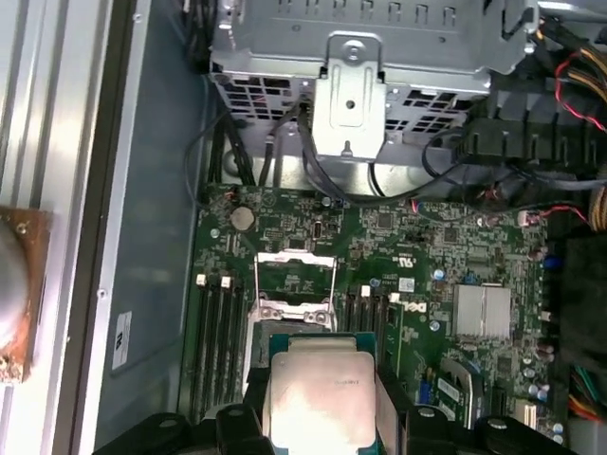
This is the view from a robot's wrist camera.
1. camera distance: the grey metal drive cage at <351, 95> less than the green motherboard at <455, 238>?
Yes
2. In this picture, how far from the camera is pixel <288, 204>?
Looks like 32.9cm.
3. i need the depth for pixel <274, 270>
The camera is 32.4cm from pixel <274, 270>.
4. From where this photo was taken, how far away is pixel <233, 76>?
The camera is 26.1cm from pixel <233, 76>.
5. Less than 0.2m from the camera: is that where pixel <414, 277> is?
No
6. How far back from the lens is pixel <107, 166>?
Approximately 18.0cm.
